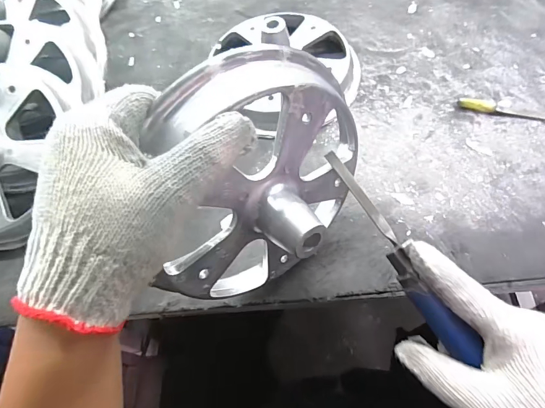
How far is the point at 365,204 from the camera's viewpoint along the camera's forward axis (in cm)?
30.1

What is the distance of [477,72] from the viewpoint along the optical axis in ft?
1.556

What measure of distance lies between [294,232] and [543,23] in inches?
20.21

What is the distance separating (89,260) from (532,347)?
0.879 ft

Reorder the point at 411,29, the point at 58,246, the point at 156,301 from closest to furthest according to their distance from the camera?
the point at 58,246, the point at 156,301, the point at 411,29

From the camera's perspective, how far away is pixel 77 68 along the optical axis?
0.465m

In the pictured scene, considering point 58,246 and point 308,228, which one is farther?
point 308,228

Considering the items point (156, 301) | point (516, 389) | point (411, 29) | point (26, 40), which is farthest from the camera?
point (411, 29)

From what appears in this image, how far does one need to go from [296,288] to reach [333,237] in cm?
6.8

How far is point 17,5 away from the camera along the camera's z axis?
50.4 cm

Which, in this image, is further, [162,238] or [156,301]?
[156,301]

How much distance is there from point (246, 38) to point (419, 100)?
0.810 ft

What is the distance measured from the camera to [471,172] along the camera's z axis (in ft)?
1.332

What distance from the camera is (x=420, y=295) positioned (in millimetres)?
277

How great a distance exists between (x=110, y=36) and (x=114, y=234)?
533mm

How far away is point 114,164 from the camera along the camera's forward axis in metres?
0.198

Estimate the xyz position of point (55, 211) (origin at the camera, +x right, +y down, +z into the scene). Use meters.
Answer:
(-0.108, 0.004, 0.193)

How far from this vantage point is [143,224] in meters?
0.192

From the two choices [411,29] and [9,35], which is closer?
[9,35]

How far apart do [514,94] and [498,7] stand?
16.8 centimetres

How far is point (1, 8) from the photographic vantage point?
0.504 m

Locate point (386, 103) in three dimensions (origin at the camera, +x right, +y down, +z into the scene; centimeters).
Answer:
(14.7, -12.8, 47.2)

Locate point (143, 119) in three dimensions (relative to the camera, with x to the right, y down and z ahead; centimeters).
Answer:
(-7.2, -4.8, 21.6)
